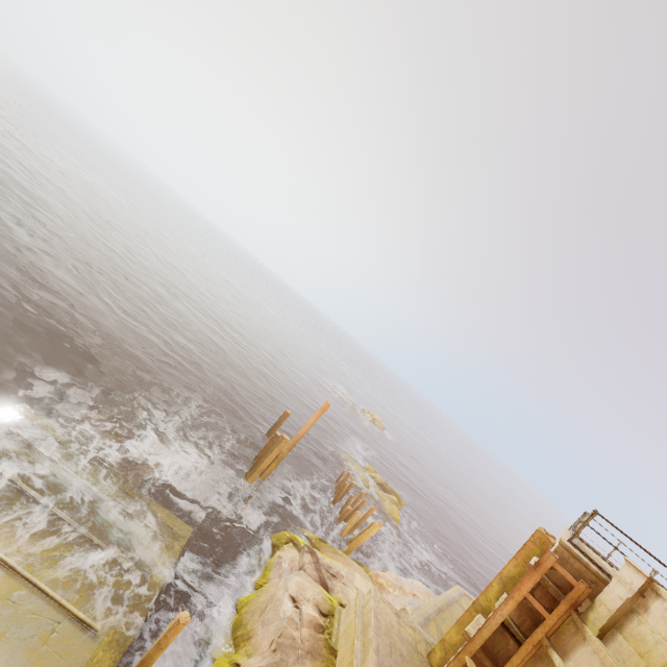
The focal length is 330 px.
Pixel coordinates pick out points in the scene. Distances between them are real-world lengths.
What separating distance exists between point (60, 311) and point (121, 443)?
1099 cm

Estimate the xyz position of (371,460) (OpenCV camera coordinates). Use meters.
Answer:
(4.23, 14.10, 37.12)

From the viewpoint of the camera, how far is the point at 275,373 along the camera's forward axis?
3981 cm

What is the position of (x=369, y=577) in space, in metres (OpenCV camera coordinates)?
(1.57, 10.69, 14.59)

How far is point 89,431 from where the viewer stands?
12.2m

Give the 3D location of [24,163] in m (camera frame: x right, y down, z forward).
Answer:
(-38.16, -21.04, 41.19)

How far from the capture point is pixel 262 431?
23781mm

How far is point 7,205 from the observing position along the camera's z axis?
2630cm

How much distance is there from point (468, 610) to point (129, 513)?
10371 millimetres

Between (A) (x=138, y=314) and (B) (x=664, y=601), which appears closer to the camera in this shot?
(B) (x=664, y=601)

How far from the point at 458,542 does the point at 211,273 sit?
6521 cm

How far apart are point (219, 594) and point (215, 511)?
365 cm

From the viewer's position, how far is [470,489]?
70.7 metres

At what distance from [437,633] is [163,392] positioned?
1689 centimetres

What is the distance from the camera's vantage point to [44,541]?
26.5ft

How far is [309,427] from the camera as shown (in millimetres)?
16781

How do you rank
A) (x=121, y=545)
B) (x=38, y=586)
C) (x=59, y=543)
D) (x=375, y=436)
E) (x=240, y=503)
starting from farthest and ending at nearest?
(x=375, y=436)
(x=240, y=503)
(x=121, y=545)
(x=59, y=543)
(x=38, y=586)

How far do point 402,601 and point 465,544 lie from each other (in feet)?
89.2

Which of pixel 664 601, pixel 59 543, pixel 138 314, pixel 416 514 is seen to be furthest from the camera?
pixel 416 514

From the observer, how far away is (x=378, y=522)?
1611 cm

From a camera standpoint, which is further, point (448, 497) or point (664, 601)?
point (448, 497)

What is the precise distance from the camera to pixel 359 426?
46.1 m

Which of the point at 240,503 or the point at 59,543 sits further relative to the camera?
the point at 240,503
